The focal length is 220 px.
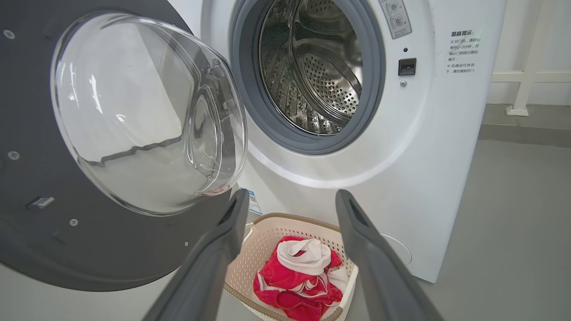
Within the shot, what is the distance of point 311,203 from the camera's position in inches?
21.95

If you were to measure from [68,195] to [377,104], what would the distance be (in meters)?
0.404

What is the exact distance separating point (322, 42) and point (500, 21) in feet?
1.708

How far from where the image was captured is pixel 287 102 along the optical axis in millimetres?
645

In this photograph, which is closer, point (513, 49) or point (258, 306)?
point (258, 306)

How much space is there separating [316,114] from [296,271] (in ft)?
1.579

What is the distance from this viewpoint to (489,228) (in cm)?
54.9

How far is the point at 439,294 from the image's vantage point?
451 mm

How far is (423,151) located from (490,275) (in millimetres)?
388

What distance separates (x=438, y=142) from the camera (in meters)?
0.306

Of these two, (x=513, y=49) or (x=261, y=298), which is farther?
(x=513, y=49)

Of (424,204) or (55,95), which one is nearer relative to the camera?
(55,95)

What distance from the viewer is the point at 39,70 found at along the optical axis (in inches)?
7.23

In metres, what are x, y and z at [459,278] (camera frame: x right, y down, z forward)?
(0.392, 0.269, 0.469)

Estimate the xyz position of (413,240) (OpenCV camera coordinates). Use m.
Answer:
(0.256, 0.164, 0.425)

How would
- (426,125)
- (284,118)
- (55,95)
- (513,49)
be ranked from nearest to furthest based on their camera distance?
1. (55,95)
2. (426,125)
3. (284,118)
4. (513,49)

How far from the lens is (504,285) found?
43.3 centimetres

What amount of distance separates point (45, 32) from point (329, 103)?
693 mm

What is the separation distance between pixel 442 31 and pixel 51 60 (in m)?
0.402

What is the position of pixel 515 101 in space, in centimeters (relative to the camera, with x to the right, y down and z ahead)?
(93.1, -22.4, 83.0)

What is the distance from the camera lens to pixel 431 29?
25.4cm

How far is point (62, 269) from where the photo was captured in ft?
0.637

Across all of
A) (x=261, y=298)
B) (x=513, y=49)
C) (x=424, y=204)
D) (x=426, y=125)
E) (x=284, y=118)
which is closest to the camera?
(x=426, y=125)
